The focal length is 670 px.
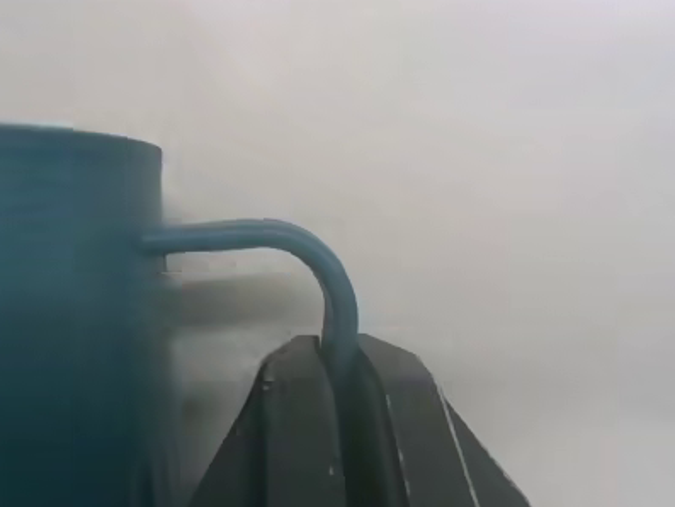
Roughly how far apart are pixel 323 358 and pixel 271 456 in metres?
0.02

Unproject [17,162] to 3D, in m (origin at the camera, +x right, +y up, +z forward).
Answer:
(-0.033, 0.010, 0.069)

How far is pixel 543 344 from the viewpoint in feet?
0.37

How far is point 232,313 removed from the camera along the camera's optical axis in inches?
4.22

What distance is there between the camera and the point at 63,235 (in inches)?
2.76

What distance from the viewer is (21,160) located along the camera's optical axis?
6.9 cm

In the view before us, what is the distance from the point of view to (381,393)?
74mm

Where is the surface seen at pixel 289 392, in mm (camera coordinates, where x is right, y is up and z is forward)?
(-5, -16, 75)

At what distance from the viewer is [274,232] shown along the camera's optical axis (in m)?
0.09

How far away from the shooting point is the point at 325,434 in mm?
69

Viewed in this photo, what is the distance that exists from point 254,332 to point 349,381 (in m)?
0.03

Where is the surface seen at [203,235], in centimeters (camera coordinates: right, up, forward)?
(-1.8, 0.2, 8.7)

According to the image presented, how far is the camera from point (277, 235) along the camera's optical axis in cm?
9.2

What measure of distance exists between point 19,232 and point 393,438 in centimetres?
4.4

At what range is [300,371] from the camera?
3.13 inches
